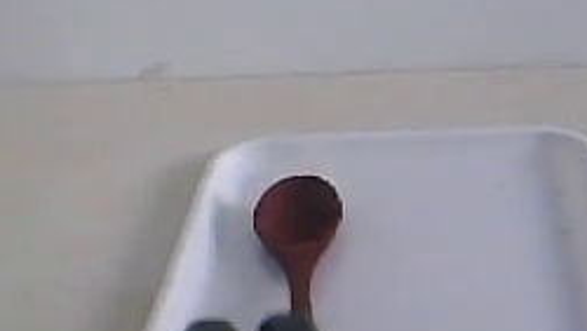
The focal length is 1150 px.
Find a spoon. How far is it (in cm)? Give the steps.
Position in the image: (299, 212)
Edge pixels: (255, 228), (324, 250)
Size in the image = √((324 - 255)² + (250 - 228)²) = 72 px
True size ≈ 3.4 cm
Depth = focal length × true size / size in the image = 1150 × 3.4 / 72 = 54.3 cm
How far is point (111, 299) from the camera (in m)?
0.518
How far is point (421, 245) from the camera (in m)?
0.529
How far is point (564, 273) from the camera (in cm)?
49.7
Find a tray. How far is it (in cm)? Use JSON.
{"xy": [477, 306], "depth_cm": 48.4}
